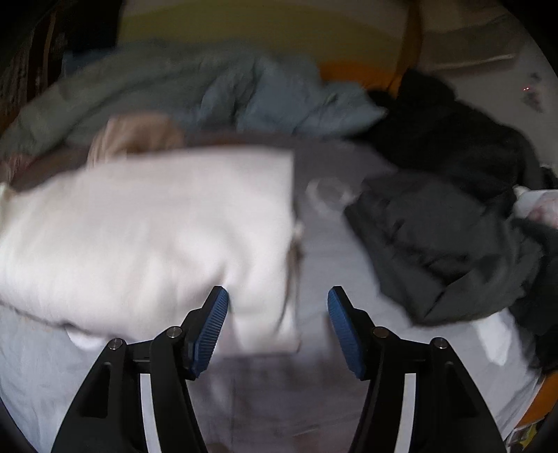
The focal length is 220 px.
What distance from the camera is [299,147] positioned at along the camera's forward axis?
0.464 metres

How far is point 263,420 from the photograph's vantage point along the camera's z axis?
10.7 cm

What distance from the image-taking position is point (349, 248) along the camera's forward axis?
24.3 centimetres

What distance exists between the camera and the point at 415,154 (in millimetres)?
411

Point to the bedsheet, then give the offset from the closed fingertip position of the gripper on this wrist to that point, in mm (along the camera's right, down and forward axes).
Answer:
(321, 251), offset (46, -21, 106)

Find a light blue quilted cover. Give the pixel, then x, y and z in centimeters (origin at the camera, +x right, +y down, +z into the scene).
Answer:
(279,98), at (0.2, -37.2, 49.6)

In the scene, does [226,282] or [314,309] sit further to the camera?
[314,309]

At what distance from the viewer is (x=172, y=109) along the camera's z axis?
46.4 cm

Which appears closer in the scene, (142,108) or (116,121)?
(116,121)

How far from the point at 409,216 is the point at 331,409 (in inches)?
8.67

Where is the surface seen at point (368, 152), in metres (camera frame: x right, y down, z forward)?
(0.241, -0.229, 0.517)

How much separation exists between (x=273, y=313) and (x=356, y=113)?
1.853 ft

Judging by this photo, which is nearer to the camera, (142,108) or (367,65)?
(142,108)

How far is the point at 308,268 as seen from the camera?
215 millimetres

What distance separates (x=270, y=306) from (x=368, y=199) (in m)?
0.210

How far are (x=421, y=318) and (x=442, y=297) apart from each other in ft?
0.092

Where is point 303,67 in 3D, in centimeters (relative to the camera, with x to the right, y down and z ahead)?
(8.2, -55.5, 54.5)

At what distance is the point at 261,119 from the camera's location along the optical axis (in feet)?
1.737

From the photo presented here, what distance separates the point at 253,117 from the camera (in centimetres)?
52.9
